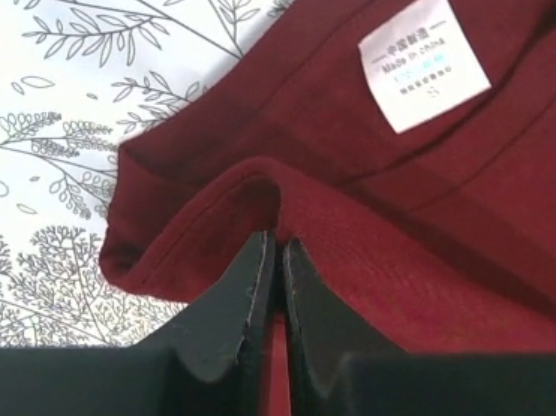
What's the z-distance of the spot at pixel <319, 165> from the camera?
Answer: 18.9 centimeters
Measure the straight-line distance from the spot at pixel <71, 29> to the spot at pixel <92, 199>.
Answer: 5.6 centimeters
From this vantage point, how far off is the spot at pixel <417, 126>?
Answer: 18.6 centimeters
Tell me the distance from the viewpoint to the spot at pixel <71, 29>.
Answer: 16.6 centimeters
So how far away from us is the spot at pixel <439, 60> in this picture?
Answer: 16.5 centimeters
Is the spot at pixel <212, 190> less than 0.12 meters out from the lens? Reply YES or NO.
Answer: NO
